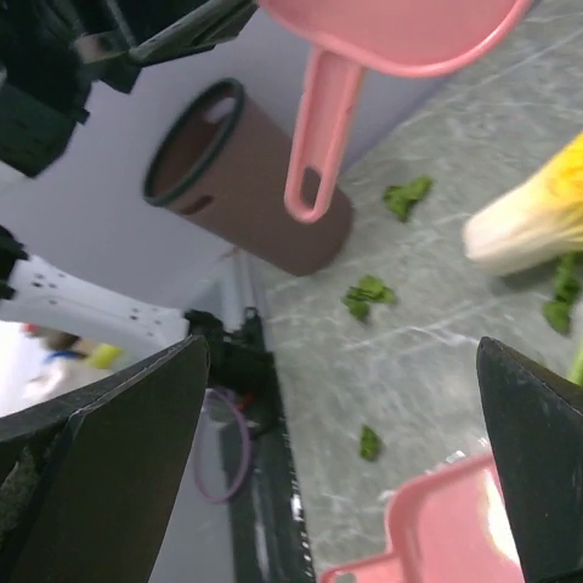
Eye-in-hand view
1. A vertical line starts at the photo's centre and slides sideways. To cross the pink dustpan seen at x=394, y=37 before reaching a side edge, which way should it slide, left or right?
Right.
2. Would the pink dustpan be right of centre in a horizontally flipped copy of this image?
No.
